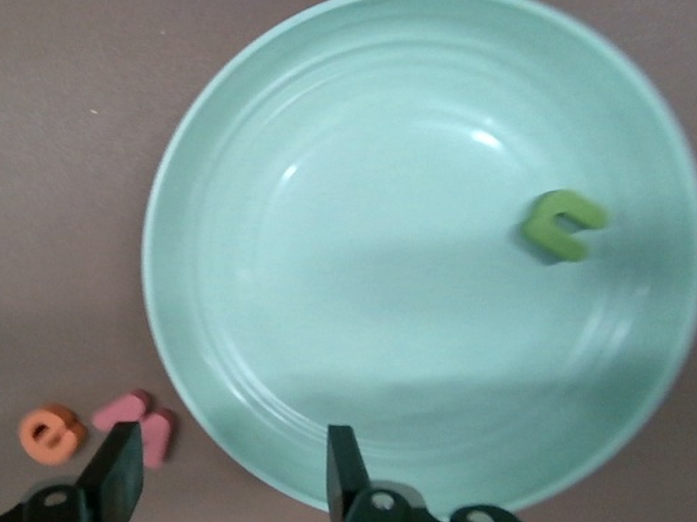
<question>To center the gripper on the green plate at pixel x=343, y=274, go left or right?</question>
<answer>Right.</answer>
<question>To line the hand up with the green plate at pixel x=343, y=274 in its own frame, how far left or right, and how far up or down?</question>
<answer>Right: 0.040 meters and up: 0.047 meters.</answer>
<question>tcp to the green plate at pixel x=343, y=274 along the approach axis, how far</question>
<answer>Approximately 0.056 meters.</answer>
